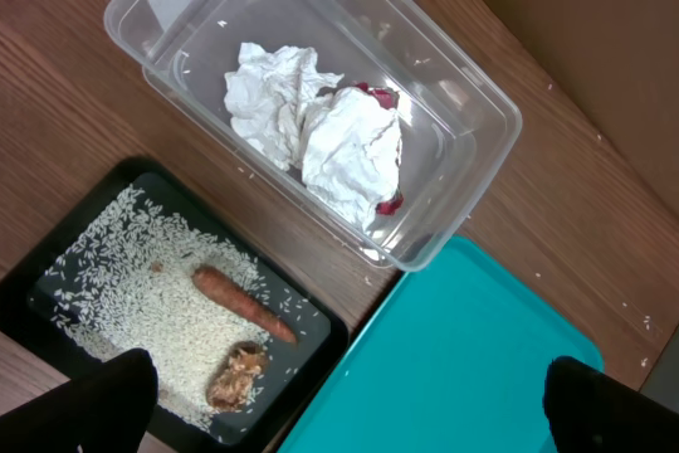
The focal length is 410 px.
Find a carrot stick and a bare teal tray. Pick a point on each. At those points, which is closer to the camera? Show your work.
Carrot stick: pixel (215, 285), depth ≈ 38.4 cm
Bare teal tray: pixel (433, 389), depth ≈ 46.8 cm
Comparison: 38.4 < 46.8
Closer to the camera: carrot stick
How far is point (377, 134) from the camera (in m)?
0.39
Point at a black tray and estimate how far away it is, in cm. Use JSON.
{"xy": [22, 301], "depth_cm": 36.3}
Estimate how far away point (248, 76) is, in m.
0.39
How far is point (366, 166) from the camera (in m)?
0.39
